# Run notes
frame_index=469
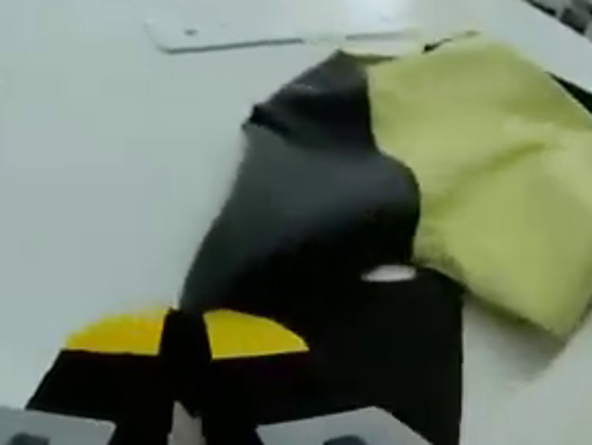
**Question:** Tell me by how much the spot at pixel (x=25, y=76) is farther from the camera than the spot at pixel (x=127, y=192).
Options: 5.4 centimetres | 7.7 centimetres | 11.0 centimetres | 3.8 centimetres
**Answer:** 5.4 centimetres

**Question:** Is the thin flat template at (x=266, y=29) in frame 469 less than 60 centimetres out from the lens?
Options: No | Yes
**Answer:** Yes

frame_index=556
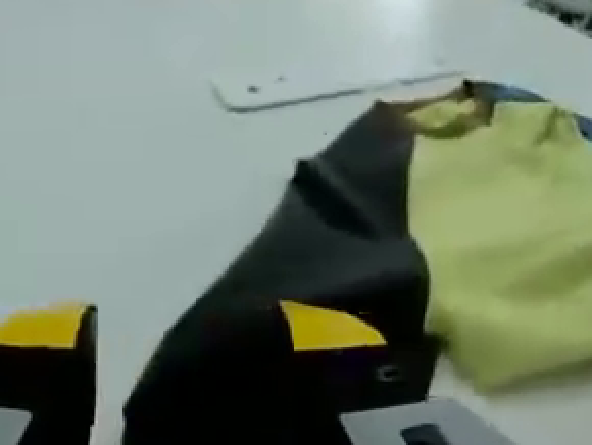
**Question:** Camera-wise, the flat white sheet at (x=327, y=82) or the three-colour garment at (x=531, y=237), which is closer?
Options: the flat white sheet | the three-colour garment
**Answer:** the three-colour garment

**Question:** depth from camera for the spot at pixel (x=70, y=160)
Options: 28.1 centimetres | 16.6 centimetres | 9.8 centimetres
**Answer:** 28.1 centimetres

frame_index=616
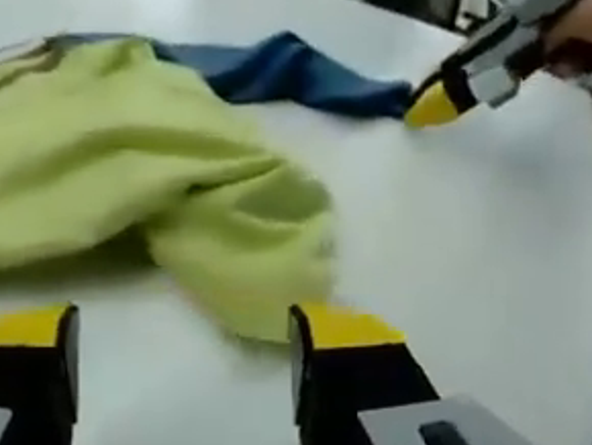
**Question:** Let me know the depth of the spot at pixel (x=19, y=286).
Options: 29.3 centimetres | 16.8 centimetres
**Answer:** 16.8 centimetres

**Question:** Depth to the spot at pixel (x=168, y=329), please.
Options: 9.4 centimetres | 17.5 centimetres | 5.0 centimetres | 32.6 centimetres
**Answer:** 17.5 centimetres

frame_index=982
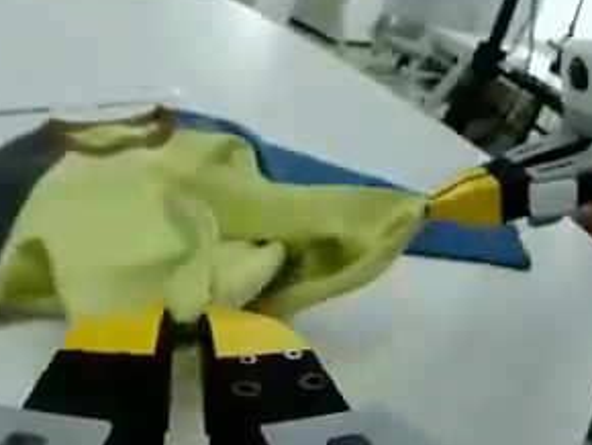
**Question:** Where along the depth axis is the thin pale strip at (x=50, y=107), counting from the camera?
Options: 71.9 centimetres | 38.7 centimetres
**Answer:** 38.7 centimetres

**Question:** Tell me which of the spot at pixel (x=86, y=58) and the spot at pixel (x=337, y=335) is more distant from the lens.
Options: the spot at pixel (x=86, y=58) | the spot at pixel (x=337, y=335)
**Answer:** the spot at pixel (x=86, y=58)

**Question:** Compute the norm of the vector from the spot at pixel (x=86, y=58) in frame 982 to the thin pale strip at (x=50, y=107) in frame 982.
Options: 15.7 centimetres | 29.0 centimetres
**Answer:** 15.7 centimetres

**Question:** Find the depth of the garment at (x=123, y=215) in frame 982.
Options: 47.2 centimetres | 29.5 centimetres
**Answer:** 29.5 centimetres

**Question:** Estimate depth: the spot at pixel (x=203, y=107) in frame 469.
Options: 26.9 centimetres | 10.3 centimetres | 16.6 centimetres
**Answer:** 26.9 centimetres

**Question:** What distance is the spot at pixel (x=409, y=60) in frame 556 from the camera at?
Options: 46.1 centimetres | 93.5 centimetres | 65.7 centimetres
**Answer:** 46.1 centimetres

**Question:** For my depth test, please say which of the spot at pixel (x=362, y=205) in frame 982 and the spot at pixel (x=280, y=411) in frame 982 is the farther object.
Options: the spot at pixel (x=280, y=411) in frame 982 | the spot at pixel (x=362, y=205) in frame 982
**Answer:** the spot at pixel (x=362, y=205) in frame 982

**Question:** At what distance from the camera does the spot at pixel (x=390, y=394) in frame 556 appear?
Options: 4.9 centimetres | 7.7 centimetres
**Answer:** 7.7 centimetres

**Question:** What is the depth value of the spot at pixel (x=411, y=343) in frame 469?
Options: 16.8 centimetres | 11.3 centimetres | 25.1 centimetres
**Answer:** 16.8 centimetres

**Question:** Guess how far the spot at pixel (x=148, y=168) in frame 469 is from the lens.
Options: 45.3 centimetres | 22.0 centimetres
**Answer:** 22.0 centimetres

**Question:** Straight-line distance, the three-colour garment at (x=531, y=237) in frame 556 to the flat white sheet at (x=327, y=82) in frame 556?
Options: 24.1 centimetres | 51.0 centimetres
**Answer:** 24.1 centimetres

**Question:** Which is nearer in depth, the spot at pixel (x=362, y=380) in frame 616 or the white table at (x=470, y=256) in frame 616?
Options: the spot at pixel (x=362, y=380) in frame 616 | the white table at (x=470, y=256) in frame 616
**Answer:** the spot at pixel (x=362, y=380) in frame 616

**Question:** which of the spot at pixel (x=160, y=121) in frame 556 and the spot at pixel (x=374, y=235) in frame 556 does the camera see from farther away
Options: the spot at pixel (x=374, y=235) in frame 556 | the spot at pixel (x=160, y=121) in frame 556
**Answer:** the spot at pixel (x=160, y=121) in frame 556

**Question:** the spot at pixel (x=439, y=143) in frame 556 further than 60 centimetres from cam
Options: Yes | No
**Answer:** No

